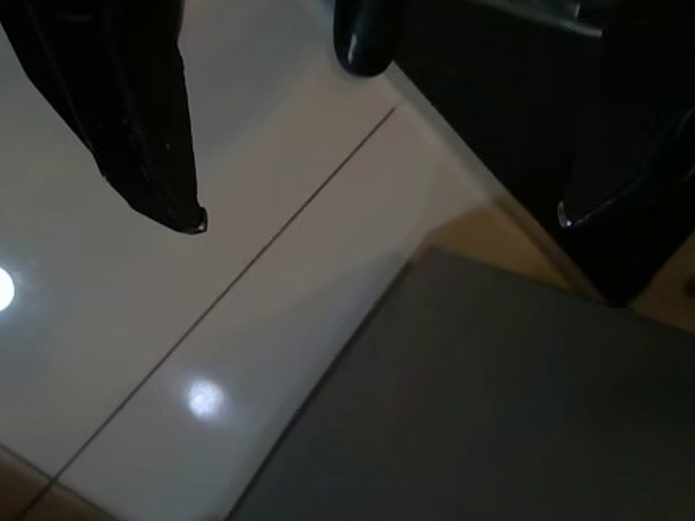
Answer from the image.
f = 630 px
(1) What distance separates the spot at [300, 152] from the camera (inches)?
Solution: 27.3 in
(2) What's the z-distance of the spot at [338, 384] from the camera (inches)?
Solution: 28.4 in
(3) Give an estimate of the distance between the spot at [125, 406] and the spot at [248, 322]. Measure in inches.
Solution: 6.4 in
